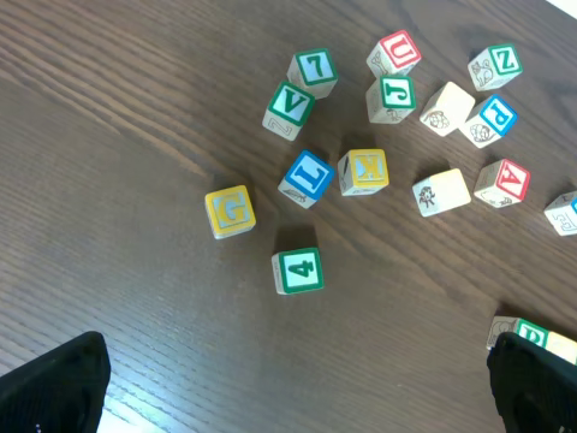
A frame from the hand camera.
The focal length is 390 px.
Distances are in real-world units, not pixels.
(1) Please compute the straight-line distance between point (448, 366) and point (304, 255). A rough figure will do.
Solution: Straight line: 16 cm.
(2) What's the depth to point (45, 379)? A rough figure will do.
Solution: The camera is 7 cm from point (45, 379).
(3) Point (197, 55) is how far from point (230, 296)? A rough figure will do.
Solution: The distance is about 20 cm.
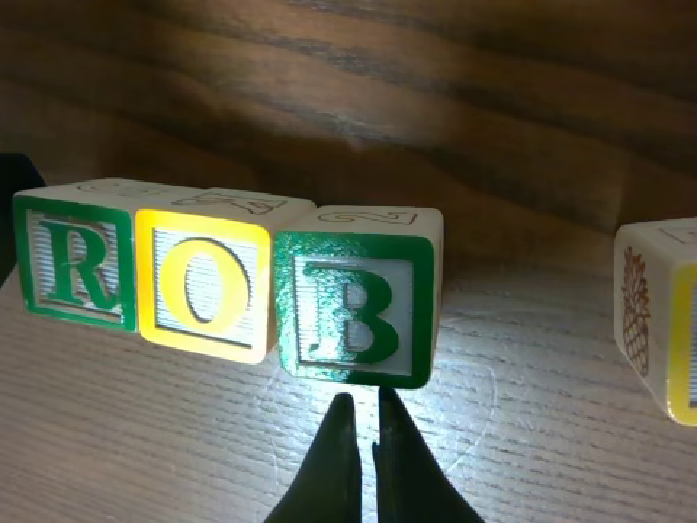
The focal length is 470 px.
(4) Please compute the straight-line distance between point (228, 199) and point (662, 326). A rough figure will do.
Solution: Straight line: 9 cm.
(5) What's the depth to point (341, 127)? A rough figure will do.
Solution: The camera is 11 cm from point (341, 127).
(6) Point (233, 419) is how far from point (225, 315)? A rough figure will do.
Solution: The distance is about 6 cm.
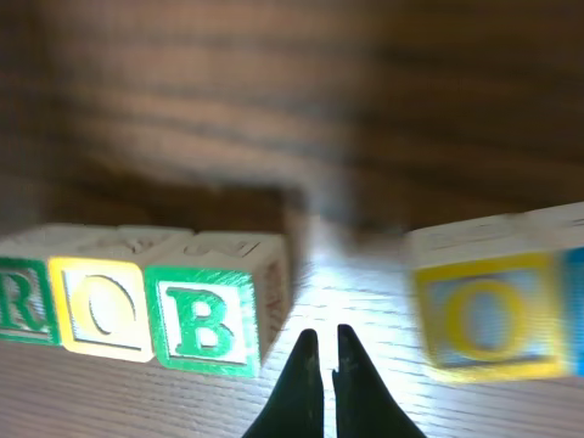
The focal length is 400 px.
(7) Please compute the straight-line distance between point (364, 90) and point (560, 282). A rough figure will do.
Solution: Straight line: 7 cm.
(8) What's the depth to point (542, 280)? A rough figure will do.
Solution: The camera is 8 cm from point (542, 280).
(9) Point (387, 93) is how far from point (39, 186)? A rough figure will do.
Solution: The distance is about 12 cm.
